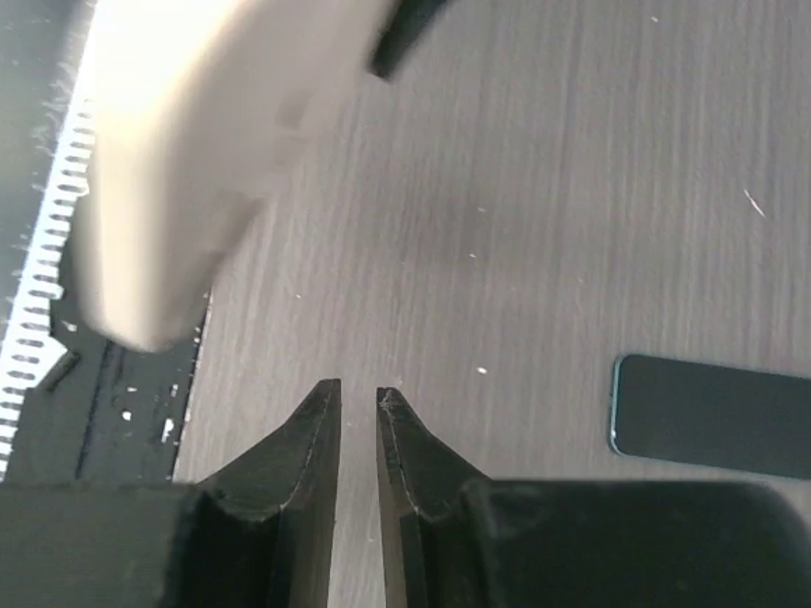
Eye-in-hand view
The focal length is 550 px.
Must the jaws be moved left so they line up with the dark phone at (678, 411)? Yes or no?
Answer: no
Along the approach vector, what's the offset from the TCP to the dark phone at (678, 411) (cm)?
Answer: ~11.5 cm
